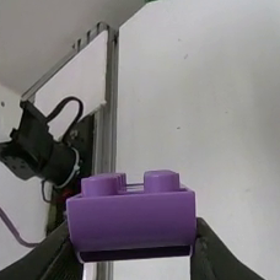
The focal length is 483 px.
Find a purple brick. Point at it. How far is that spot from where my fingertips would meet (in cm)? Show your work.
Where the fingertips would meet: pixel (138, 228), depth ≈ 14.9 cm
Purple brick: pixel (132, 214), depth ≈ 11.6 cm
Forward = object depth - fingertip depth = 11.6 - 14.9 = -3.3 cm
Right of the fingertips ≈ 0.0 cm
Down from the fingertips ≈ -0.7 cm
Straight-line distance = √(forward² + right² + down²) = √((-3.3)² + 0.0² + (-0.7)²) = 3.4 cm
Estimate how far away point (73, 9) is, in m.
0.891
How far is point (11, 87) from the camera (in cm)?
105.7
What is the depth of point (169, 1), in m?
0.769
